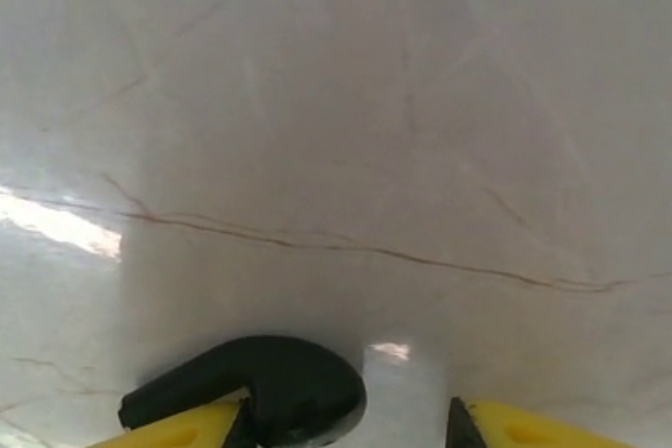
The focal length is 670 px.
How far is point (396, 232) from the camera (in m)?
0.08
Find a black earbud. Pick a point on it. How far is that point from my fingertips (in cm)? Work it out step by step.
Where the fingertips would meet: pixel (349, 435), depth ≈ 9.3 cm
Black earbud: pixel (307, 394), depth ≈ 8.7 cm
Forward = object depth - fingertip depth = 8.7 - 9.3 = -0.6 cm
Right of the fingertips ≈ -0.6 cm
Down from the fingertips ≈ -0.7 cm
Total distance = √(forward² + right² + down²) = √((-0.6)² + (-0.6)² + (-0.7)²) = 1.1 cm
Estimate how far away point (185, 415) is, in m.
0.08
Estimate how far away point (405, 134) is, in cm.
8.0
